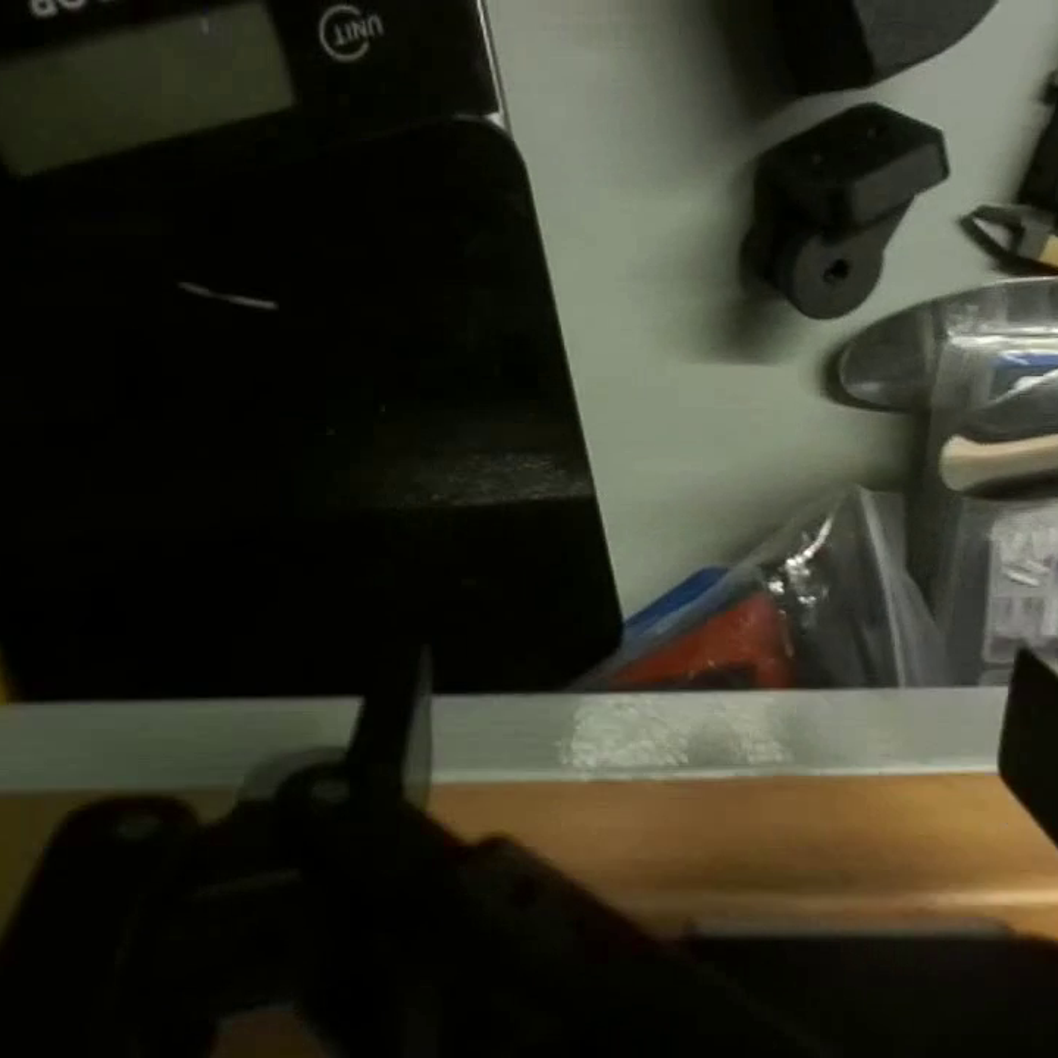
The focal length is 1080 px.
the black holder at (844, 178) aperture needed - 4 centimeters
